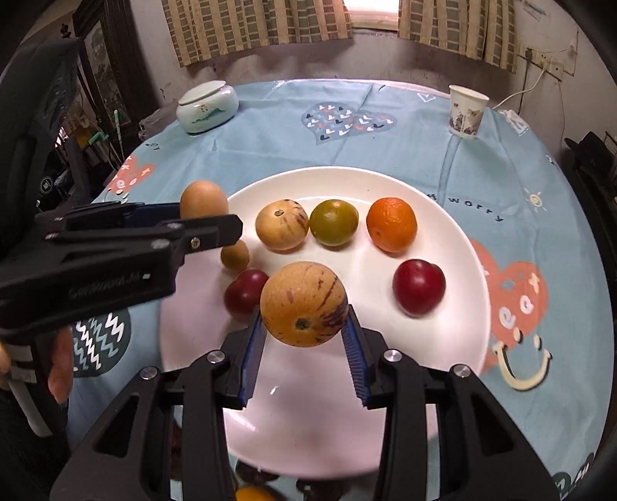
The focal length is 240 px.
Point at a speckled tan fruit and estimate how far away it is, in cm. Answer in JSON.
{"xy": [303, 303], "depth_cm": 9.5}
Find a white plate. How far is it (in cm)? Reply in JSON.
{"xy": [305, 423], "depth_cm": 13.0}
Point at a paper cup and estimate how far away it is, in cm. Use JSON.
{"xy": [467, 105], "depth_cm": 25.0}
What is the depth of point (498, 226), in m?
0.194
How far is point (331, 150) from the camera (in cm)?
30.5
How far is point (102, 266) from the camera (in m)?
0.051
